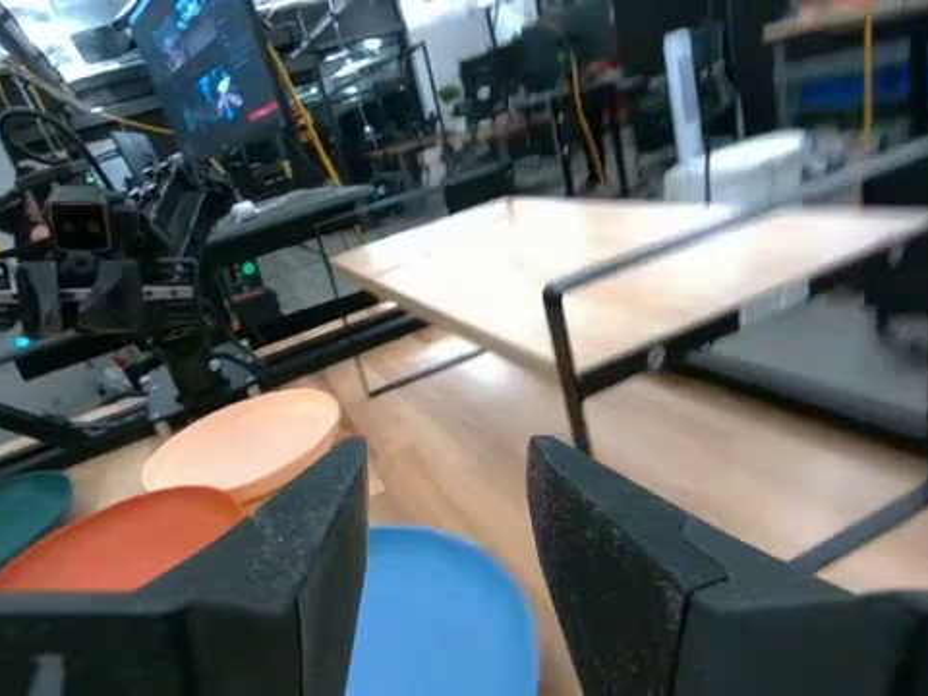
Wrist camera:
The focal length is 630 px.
the blue plate at pixel (445, 640) distance from lens: 30.3 cm
the blue plate at pixel (445, 640) height off gripper centerline, wrist view: 18.1 cm down
